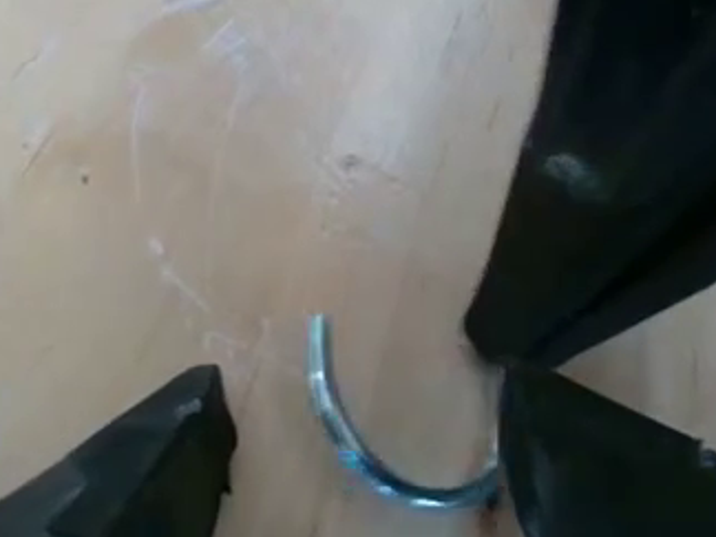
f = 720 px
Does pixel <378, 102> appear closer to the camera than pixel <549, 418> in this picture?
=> No.
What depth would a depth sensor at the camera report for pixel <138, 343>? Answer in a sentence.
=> It's 0.105 m away.
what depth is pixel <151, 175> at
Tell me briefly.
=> About 0.121 m from the camera.
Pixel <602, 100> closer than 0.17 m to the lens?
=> Yes.
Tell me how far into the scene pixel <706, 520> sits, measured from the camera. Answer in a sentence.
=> I'd say 0.064 m.
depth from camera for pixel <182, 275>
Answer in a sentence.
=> Pixel <182, 275> sits about 0.114 m away.
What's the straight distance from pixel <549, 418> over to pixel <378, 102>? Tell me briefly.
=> Estimated: 0.089 m.
